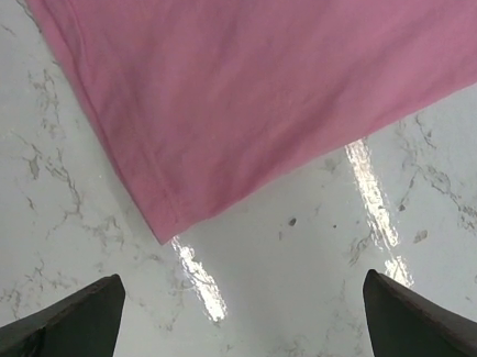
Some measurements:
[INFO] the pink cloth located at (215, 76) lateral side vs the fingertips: left
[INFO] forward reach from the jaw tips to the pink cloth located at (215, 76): 14.2 cm
